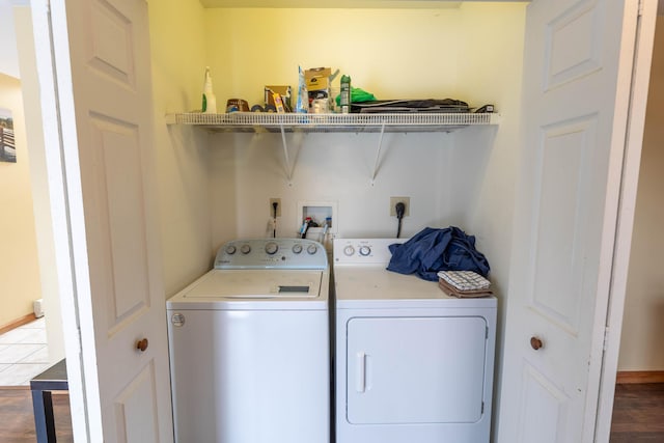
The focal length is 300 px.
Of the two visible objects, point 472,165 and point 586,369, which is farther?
point 472,165

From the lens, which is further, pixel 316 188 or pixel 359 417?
pixel 316 188

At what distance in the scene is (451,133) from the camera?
2078 millimetres

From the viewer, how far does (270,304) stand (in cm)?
143

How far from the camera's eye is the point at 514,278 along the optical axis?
116cm

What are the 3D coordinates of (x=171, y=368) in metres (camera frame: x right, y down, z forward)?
(-0.77, 0.71, 1.46)

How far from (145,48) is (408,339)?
1.59 m

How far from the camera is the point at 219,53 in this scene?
2016 millimetres

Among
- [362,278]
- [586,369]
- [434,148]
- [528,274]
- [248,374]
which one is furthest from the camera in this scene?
[434,148]

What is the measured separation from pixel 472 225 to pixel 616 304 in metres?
1.09

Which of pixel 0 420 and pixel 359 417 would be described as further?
pixel 0 420

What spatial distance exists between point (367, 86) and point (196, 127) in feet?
3.71

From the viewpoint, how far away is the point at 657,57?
74.8 inches

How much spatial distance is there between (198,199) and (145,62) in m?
0.97

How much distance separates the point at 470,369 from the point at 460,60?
1829mm

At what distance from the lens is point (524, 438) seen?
1097mm

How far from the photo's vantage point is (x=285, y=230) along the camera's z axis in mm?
2152

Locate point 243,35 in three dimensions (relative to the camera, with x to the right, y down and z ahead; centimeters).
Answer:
(-58, -122, 200)

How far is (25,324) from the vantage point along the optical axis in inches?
124

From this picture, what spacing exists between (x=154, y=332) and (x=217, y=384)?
0.53 metres

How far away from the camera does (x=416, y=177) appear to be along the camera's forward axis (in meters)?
2.13

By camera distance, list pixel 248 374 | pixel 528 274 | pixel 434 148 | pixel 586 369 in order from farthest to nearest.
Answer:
pixel 434 148 → pixel 248 374 → pixel 528 274 → pixel 586 369

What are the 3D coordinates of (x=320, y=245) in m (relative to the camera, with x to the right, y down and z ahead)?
(-0.08, 0.16, 1.99)
